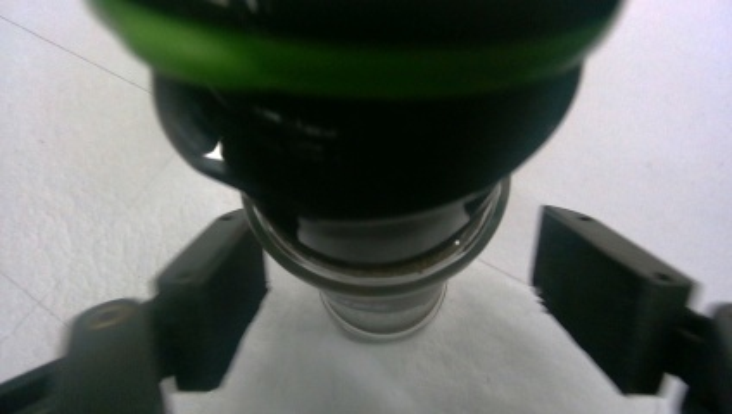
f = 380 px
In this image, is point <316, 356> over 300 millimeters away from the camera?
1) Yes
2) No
2)
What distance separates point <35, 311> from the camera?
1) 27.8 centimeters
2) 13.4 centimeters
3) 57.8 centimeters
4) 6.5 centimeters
2)
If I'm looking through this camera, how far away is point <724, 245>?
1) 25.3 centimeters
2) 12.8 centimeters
2)
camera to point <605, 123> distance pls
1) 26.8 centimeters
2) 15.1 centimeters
2)
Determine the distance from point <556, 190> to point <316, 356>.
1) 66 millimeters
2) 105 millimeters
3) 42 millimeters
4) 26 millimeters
2)
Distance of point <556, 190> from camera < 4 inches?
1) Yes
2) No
2)
